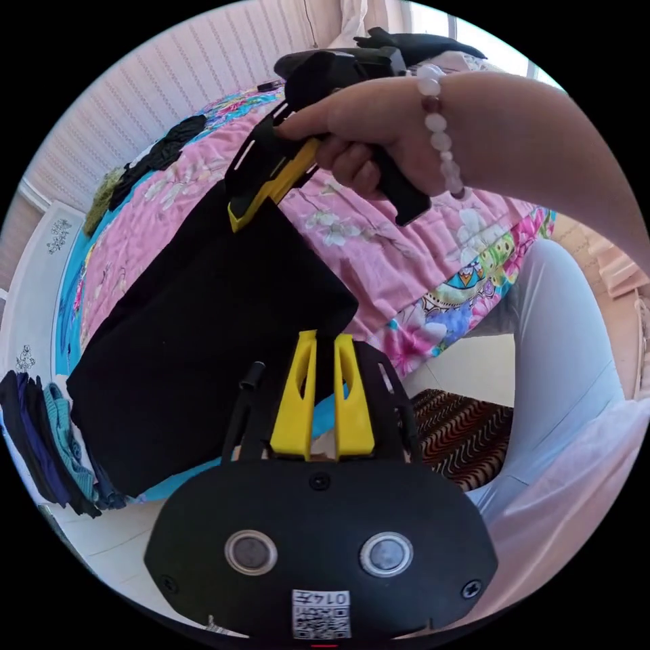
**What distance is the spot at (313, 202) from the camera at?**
Around 23.2 centimeters

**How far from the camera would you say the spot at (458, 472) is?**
Around 22.6 centimeters

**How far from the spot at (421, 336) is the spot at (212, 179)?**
Around 50.2 centimeters

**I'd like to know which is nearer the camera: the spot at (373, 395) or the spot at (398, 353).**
The spot at (373, 395)

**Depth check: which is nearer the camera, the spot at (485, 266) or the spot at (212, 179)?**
The spot at (485, 266)

